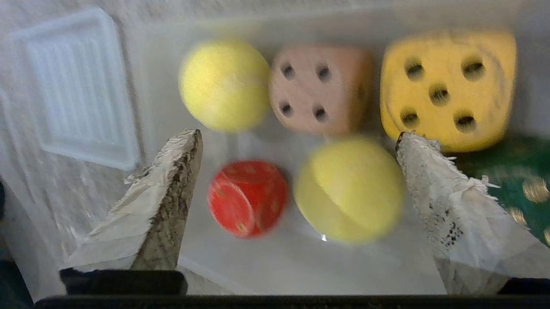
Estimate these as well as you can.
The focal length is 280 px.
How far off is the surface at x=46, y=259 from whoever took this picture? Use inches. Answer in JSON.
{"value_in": 28.9}
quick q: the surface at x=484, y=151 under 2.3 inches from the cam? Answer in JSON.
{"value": false}
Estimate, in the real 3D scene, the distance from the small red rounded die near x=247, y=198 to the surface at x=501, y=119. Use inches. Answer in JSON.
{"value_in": 6.2}
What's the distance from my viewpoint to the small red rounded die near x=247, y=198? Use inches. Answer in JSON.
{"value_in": 8.2}
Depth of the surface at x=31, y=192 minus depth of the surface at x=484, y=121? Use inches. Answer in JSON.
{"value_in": 22.2}
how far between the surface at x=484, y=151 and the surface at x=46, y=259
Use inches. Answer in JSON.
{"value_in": 38.5}
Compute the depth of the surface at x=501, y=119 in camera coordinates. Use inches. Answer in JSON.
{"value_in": 4.8}
